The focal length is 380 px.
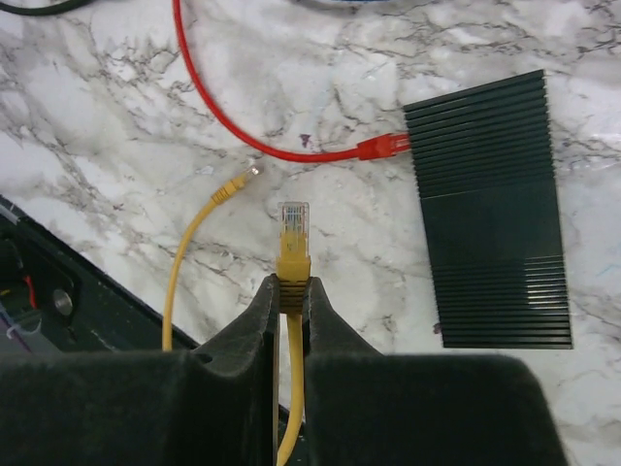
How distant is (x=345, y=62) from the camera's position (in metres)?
0.232

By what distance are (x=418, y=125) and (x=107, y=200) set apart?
291mm

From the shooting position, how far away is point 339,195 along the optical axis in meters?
0.255

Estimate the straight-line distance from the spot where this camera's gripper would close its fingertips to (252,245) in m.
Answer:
0.151

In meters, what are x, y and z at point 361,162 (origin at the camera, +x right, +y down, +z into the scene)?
(0.031, -0.047, 0.243)

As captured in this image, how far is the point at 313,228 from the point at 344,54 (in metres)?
0.113

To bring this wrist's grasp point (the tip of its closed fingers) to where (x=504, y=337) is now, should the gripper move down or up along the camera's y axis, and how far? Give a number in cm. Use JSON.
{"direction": "down", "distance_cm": 3.6}

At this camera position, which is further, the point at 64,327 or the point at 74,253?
the point at 64,327

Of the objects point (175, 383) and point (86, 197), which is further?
point (86, 197)

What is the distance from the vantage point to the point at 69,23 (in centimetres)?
31.7

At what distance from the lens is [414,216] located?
0.237m

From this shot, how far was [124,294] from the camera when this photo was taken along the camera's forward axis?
1.226 ft

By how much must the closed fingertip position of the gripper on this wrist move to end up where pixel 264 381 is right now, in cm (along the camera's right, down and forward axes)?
(-0.5, 1.1, -6.9)

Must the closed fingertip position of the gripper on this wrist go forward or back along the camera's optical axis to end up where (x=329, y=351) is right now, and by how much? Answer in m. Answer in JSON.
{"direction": "back", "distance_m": 0.072}

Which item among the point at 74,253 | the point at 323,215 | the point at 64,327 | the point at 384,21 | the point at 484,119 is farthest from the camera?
the point at 64,327

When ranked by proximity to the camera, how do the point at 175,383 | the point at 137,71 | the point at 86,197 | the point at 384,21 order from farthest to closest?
1. the point at 86,197
2. the point at 137,71
3. the point at 384,21
4. the point at 175,383

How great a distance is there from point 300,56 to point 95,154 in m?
0.219

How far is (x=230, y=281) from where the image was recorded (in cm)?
31.2

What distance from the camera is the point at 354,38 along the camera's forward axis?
226 mm

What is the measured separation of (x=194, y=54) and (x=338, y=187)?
145 mm

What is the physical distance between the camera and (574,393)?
223 millimetres

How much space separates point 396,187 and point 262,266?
4.73 inches

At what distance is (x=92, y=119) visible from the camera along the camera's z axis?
1.093 feet

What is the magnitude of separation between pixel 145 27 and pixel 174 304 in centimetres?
22.9

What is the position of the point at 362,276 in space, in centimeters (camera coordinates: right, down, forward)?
(3.4, 2.8, 26.2)

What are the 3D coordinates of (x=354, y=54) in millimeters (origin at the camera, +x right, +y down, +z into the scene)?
(25, -109, 228)

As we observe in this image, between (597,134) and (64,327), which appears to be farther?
(64,327)
